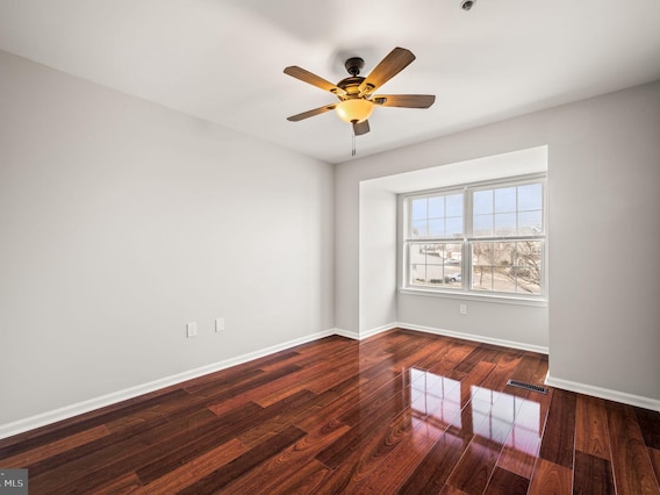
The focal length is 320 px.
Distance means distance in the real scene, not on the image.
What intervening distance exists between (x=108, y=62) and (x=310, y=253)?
2840 mm

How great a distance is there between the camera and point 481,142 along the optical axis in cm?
335

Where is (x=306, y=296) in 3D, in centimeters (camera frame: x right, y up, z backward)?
(-32, -66, -421)

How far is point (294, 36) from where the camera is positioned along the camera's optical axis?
1.96 meters

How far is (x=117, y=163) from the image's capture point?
253 cm

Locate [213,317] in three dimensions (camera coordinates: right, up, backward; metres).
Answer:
(-1.19, -0.71, -3.18)

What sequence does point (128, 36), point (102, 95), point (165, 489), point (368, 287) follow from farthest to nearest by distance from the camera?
point (368, 287), point (102, 95), point (128, 36), point (165, 489)

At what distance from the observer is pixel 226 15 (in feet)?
5.86

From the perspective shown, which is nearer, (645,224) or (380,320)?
(645,224)

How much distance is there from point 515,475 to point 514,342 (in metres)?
2.60

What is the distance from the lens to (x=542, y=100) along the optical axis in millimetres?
2822

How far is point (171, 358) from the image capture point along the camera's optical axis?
112 inches

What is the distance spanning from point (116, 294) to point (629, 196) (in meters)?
4.20

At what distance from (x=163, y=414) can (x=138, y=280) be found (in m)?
1.09

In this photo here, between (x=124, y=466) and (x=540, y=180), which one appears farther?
(x=540, y=180)

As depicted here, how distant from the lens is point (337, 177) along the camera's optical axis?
15.4ft

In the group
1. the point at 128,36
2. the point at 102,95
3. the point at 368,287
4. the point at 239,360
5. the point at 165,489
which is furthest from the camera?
the point at 368,287

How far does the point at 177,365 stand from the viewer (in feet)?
9.48

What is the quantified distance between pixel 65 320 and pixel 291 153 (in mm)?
2868

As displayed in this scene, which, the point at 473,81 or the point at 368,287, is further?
the point at 368,287

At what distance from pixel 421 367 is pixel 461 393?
1.98 feet

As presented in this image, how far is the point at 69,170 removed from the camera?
2285 mm

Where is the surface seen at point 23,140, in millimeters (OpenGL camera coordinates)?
(-2095, 735, -2094)
